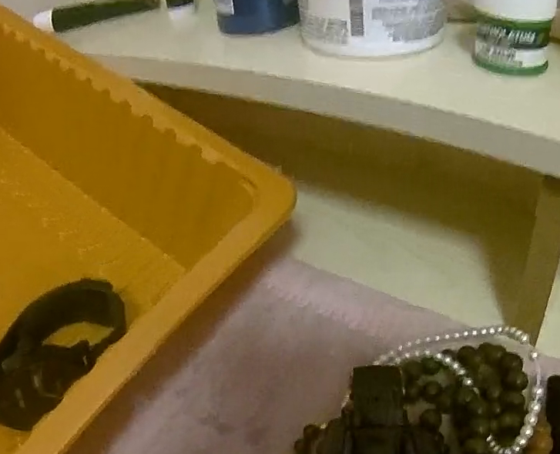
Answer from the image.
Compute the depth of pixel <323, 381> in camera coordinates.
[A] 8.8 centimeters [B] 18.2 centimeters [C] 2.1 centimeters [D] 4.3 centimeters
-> B
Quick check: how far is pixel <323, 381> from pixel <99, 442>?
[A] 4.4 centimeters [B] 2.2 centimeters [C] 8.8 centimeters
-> C
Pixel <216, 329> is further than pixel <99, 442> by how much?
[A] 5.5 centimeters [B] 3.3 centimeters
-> B
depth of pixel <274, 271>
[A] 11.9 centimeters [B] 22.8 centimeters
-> B
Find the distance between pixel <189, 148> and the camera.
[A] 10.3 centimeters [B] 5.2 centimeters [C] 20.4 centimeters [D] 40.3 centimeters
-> C
